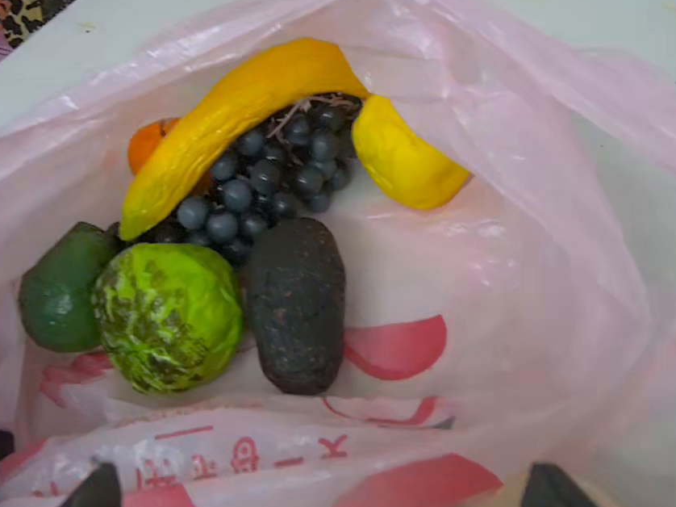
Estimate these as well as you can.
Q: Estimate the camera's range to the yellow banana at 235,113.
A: 30.4 centimetres
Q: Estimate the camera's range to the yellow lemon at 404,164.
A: 30.4 centimetres
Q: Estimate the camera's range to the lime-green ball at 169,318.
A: 25.4 centimetres
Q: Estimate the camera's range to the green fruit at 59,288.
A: 28.6 centimetres
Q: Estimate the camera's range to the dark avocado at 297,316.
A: 26.1 centimetres
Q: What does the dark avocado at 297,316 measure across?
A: 5.0 centimetres
